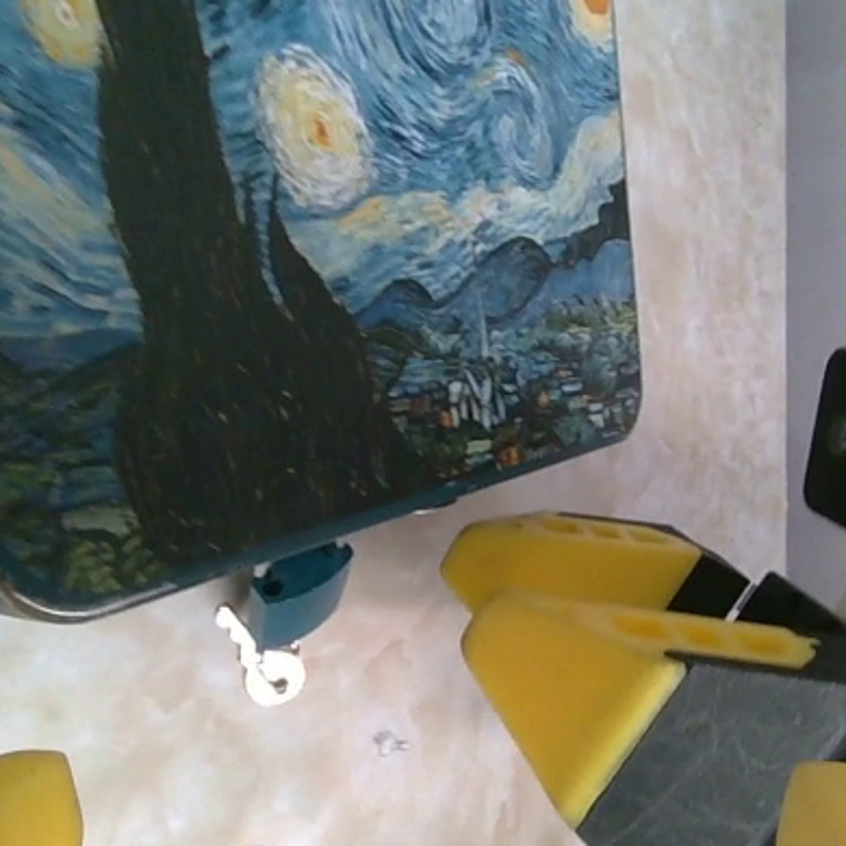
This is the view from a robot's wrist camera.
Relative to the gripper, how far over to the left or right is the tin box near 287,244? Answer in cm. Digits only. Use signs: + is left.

2.1

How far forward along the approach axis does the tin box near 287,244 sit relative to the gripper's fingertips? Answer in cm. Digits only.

5.7

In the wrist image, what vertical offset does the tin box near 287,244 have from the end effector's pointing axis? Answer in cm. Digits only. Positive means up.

5.0

